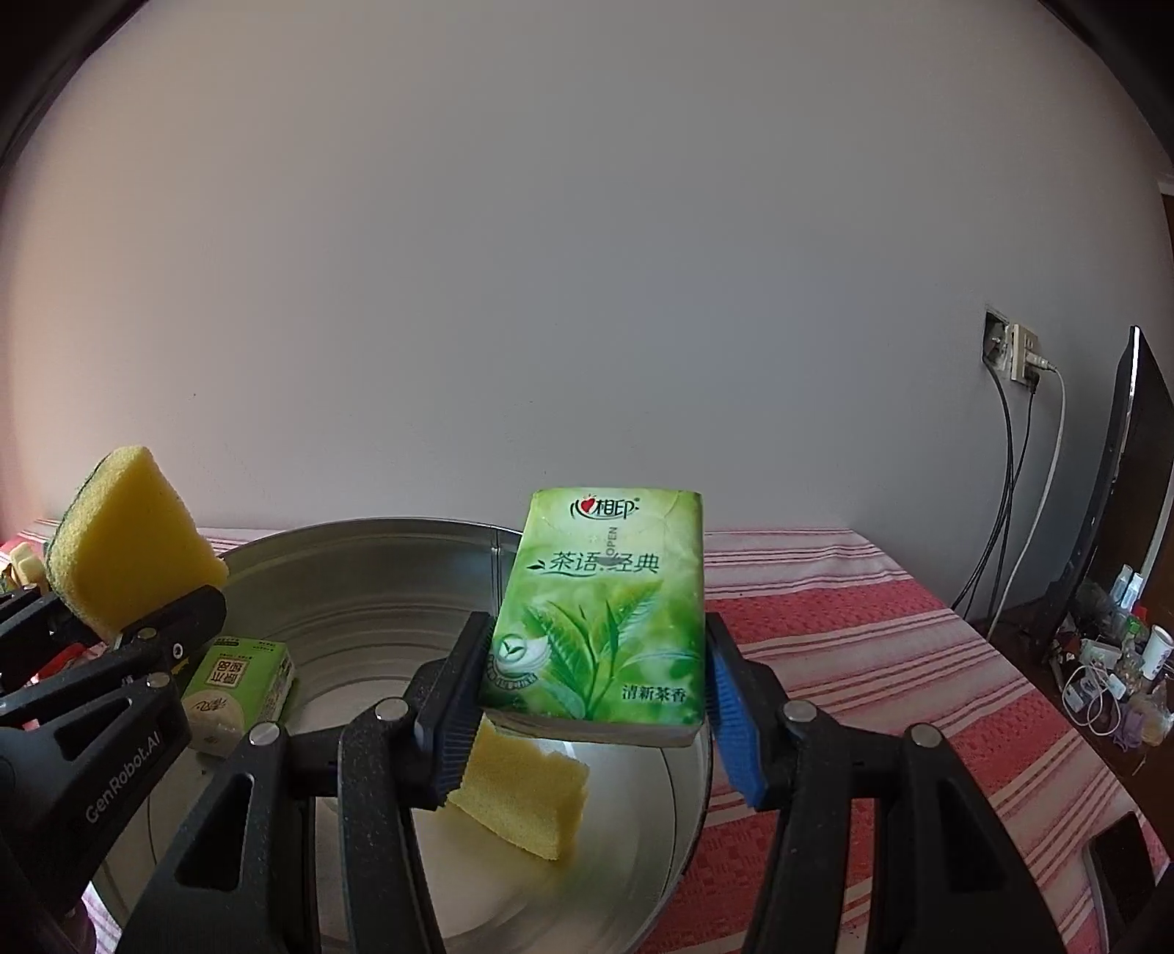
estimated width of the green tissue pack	2.0 inches
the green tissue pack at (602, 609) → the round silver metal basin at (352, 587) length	7.9 inches
